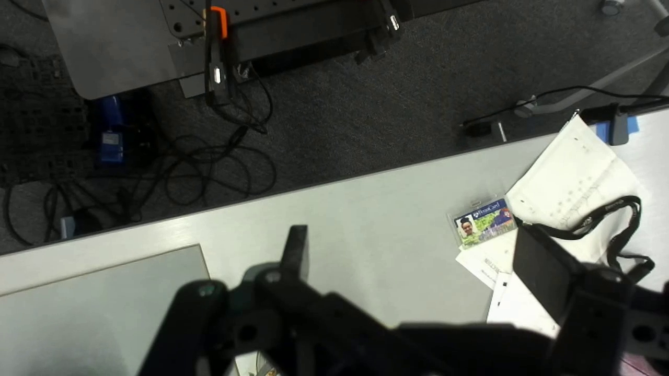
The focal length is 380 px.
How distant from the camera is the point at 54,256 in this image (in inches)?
21.09

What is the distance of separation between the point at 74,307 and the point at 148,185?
768 millimetres

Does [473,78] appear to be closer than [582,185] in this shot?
No

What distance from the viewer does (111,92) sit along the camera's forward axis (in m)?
0.502

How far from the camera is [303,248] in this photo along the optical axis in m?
0.137

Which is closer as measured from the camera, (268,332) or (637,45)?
(268,332)

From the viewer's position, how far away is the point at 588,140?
61.3cm

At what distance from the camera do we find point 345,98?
122.2 cm

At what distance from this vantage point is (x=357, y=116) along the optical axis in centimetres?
123.8

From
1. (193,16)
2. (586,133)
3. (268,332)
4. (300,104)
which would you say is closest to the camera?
(268,332)

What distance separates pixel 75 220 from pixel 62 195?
95mm

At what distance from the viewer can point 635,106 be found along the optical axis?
0.617m

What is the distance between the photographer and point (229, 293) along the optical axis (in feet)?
0.372

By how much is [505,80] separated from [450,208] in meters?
0.883

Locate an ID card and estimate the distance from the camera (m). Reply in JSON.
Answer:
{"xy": [485, 222], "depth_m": 0.606}

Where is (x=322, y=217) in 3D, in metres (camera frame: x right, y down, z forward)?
(-0.020, 0.043, 0.583)

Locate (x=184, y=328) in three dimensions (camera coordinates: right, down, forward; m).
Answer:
(-0.037, 0.034, 0.093)

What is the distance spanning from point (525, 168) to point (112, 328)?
67.4cm
